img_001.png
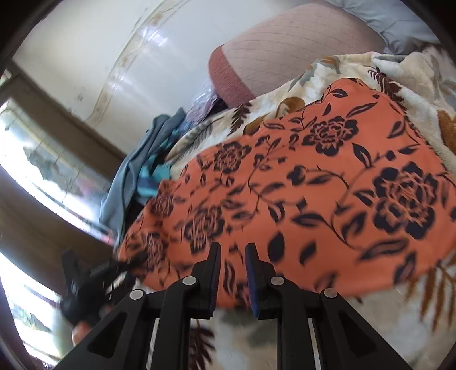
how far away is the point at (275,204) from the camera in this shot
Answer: 18.3 cm
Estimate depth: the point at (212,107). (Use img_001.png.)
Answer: 52.7 cm
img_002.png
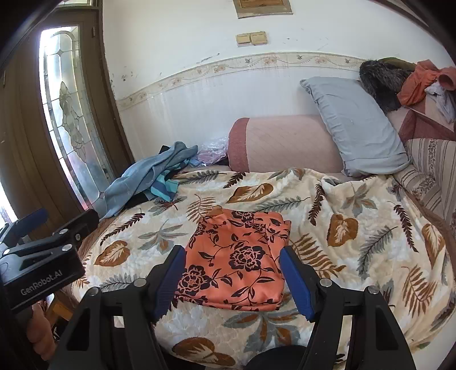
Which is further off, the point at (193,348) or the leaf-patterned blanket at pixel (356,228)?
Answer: the leaf-patterned blanket at pixel (356,228)
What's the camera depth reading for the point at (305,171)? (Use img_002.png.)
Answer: 64.9 cm
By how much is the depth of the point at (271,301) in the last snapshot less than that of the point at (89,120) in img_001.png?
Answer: 56.6 cm
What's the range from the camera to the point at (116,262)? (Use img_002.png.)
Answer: 44.3 cm
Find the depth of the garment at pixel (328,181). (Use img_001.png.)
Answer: 15.1 cm
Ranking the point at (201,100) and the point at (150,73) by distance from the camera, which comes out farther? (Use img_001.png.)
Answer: the point at (150,73)
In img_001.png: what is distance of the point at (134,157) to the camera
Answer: 49.9 cm
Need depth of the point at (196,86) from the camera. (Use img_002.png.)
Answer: 91.8 cm
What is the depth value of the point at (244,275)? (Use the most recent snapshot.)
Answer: 31.2 cm
